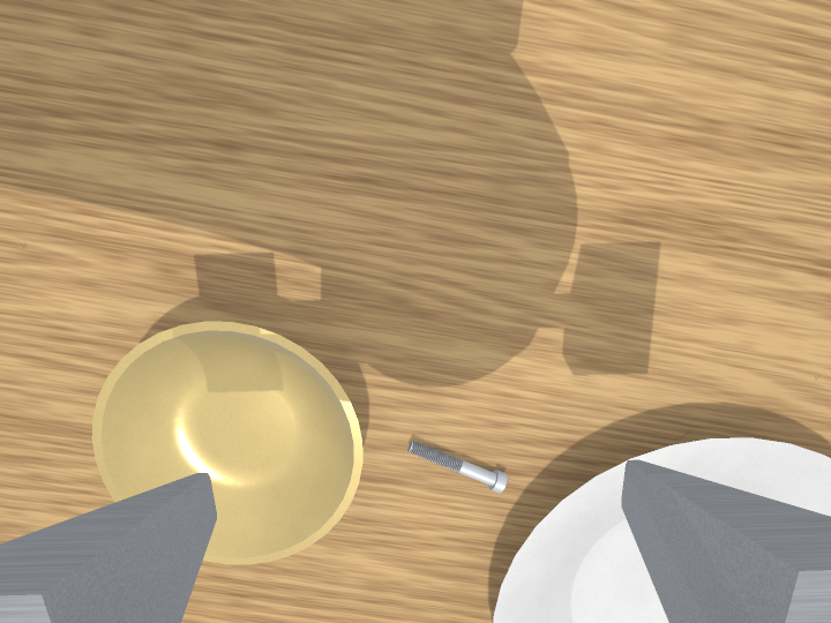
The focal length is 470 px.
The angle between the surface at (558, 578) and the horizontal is 27 deg.
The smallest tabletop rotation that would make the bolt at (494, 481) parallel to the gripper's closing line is 26 deg.
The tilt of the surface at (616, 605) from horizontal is 0 deg.
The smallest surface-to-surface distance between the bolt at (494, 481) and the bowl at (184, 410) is 0.9 inches.
